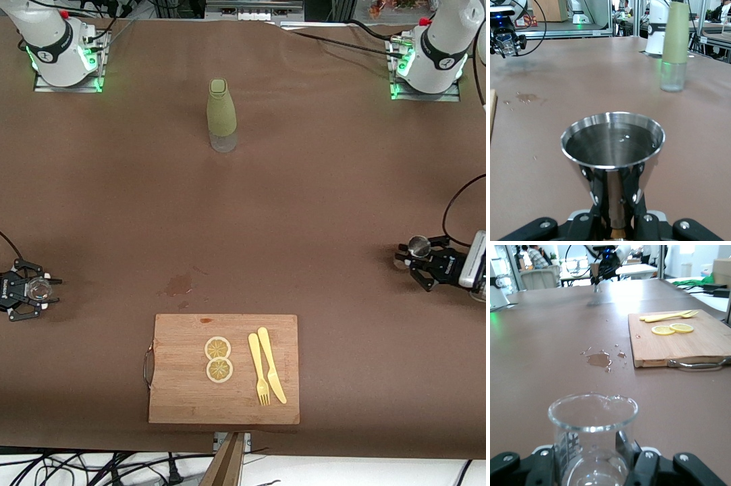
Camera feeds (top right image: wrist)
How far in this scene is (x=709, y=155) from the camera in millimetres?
354

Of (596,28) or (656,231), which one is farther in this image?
(596,28)

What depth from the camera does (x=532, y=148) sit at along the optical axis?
0.397 meters

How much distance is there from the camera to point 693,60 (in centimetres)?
98.1

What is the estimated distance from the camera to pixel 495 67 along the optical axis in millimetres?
907

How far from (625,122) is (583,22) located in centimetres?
295.0

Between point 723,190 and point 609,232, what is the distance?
0.766 feet

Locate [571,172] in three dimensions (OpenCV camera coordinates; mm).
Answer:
(-58, 78, 336)

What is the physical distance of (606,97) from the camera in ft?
1.962

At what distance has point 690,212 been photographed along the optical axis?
0.258m

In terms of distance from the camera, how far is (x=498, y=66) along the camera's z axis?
0.925 m

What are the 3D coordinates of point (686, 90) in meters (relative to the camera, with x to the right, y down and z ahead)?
(0.229, -0.093, 0.638)

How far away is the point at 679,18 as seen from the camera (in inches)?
21.37

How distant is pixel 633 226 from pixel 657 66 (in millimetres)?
846

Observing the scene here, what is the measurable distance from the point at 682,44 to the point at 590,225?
1.856ft

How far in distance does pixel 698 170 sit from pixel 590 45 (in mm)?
1194

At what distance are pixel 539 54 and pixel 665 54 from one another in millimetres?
749

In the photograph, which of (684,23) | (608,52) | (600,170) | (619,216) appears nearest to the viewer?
(600,170)

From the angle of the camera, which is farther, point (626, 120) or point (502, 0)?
point (502, 0)

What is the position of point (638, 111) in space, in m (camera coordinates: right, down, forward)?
(0.067, -0.022, 0.516)

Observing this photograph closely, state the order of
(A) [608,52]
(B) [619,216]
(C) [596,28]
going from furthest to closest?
(C) [596,28] > (A) [608,52] > (B) [619,216]

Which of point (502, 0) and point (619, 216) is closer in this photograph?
point (619, 216)

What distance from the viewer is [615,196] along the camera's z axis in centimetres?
9.3
